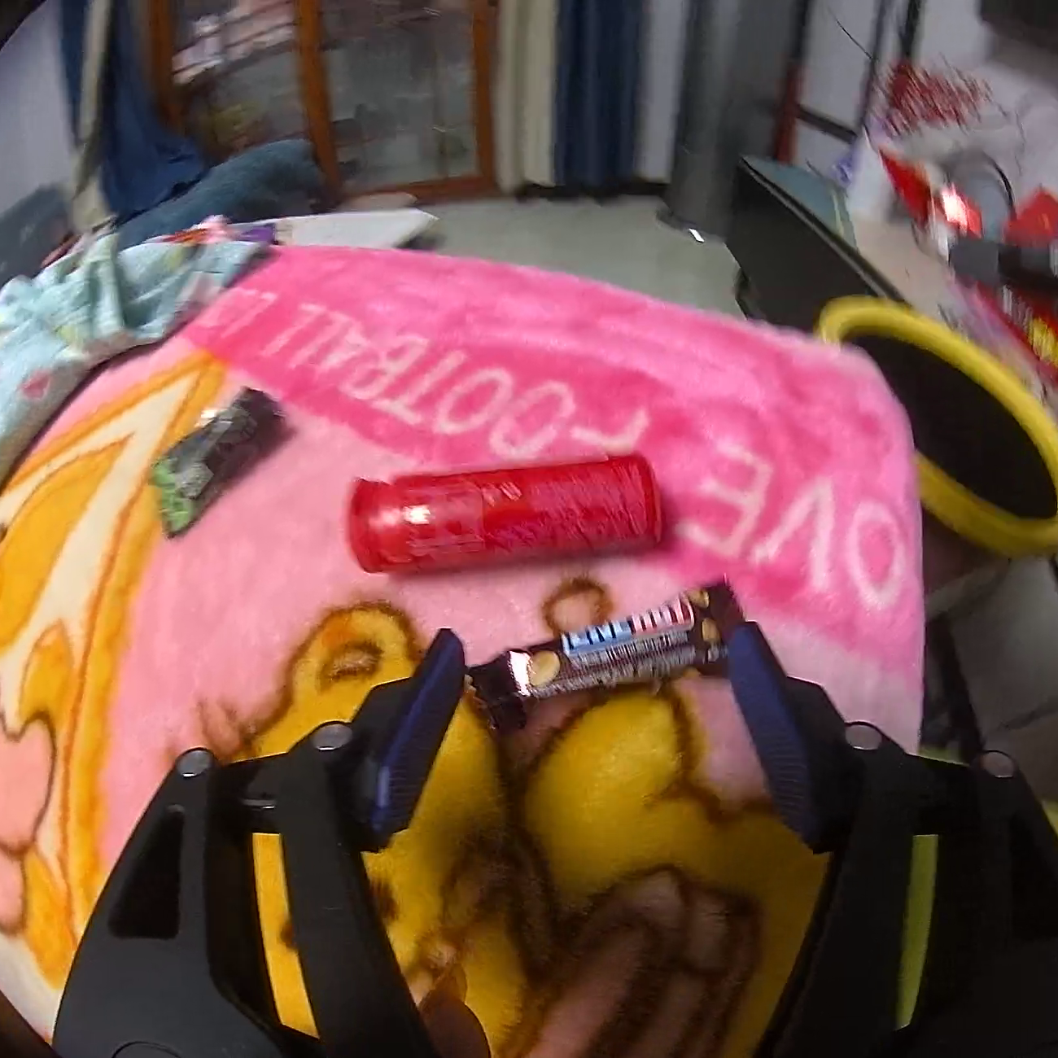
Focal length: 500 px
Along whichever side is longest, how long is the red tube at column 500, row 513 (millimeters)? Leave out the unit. 96
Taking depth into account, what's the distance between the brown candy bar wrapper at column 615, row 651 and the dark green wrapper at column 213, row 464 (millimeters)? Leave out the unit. 180
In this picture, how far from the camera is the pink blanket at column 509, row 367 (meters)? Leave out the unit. 0.225
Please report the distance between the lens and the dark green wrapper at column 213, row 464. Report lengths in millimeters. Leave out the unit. 168
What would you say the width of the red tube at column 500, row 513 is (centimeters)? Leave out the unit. 2.9
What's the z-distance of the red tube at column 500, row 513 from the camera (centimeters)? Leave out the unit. 14.2
